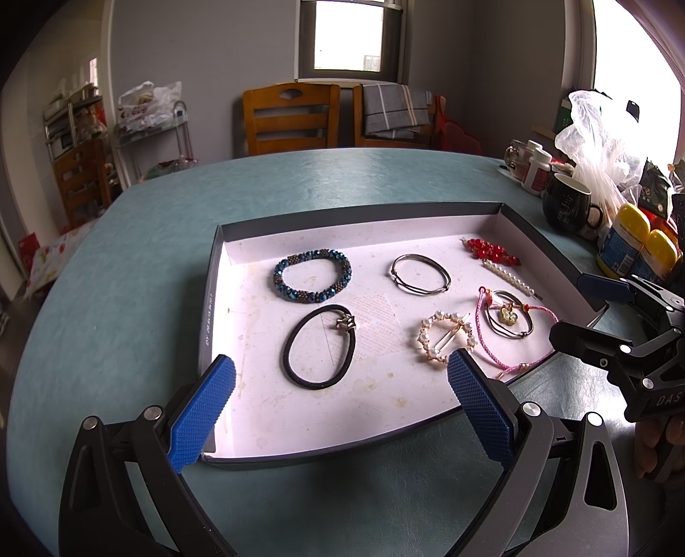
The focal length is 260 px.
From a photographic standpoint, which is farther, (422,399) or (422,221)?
(422,221)

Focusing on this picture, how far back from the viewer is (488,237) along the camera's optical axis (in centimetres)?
26.7

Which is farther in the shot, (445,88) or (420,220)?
(445,88)

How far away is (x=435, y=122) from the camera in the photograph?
3.188 feet

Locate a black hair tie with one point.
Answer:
(319,351)

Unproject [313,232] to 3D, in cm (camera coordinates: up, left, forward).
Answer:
(4.2, 2.5, 21.8)

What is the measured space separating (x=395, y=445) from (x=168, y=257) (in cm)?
25.9

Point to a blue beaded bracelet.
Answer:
(312, 276)

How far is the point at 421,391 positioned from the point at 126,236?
0.374 metres

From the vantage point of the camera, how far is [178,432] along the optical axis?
2.27 inches

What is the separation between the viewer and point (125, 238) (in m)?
0.253

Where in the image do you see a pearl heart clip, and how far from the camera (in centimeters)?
(445, 334), 17.0 centimeters

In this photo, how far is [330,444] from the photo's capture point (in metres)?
0.117

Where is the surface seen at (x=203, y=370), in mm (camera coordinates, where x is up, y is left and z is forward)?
(-41, 65, 106)

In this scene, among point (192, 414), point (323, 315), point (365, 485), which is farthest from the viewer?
point (323, 315)

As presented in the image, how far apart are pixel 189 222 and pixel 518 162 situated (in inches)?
24.05

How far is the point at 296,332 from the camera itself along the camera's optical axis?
6.52 inches

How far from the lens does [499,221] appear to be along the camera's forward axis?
0.857 feet

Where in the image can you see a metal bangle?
(420,274)

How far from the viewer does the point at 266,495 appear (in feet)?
0.313

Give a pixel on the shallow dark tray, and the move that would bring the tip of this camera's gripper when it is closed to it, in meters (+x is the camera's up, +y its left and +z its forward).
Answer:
[342, 417], offset (-0.037, 0.000, -0.002)

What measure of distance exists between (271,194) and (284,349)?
238 millimetres
